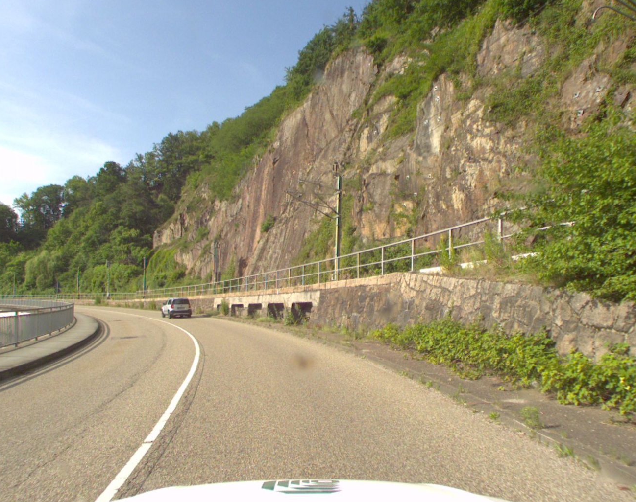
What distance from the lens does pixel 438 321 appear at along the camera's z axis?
11539 millimetres

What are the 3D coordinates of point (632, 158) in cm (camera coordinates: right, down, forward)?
(395, -112, 639)

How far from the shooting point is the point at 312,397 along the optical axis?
7.39 meters

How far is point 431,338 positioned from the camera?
34.7 feet

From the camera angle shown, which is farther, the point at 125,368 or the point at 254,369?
the point at 125,368

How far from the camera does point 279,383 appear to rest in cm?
876

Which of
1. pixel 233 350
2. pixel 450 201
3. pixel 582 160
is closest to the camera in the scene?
pixel 582 160

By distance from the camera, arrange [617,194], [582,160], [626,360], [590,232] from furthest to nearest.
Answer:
[582,160] → [590,232] → [617,194] → [626,360]

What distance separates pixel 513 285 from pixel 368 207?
24422mm

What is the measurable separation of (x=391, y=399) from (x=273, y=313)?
21896mm

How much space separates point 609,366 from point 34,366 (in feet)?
41.9

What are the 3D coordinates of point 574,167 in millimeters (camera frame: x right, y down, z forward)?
(3280, -1038, 6481)

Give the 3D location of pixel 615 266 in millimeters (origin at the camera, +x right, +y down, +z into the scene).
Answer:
(3799, 226, 6337)

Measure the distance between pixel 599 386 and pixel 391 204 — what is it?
85.7 ft

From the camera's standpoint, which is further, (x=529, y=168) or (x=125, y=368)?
(x=125, y=368)

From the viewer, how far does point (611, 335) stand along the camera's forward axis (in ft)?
20.0

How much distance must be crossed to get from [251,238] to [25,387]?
164ft

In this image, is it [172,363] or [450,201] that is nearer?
[172,363]

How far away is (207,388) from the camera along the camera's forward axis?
8.46m

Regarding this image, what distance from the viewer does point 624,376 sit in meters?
5.56

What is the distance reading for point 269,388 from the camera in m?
8.22

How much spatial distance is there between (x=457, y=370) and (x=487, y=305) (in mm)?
1545

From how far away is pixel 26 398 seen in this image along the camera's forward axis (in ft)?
26.7
